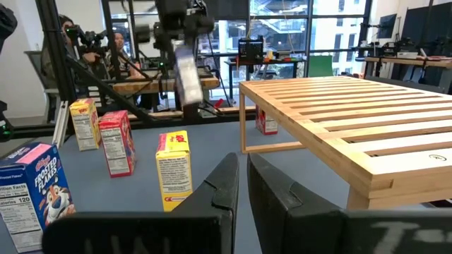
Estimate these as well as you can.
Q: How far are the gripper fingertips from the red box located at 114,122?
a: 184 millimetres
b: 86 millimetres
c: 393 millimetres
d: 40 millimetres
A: c
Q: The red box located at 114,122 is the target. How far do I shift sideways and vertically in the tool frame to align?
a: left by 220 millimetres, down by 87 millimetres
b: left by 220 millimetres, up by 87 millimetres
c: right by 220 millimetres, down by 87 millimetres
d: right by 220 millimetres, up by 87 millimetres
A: a
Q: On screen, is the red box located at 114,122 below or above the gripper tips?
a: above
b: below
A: a
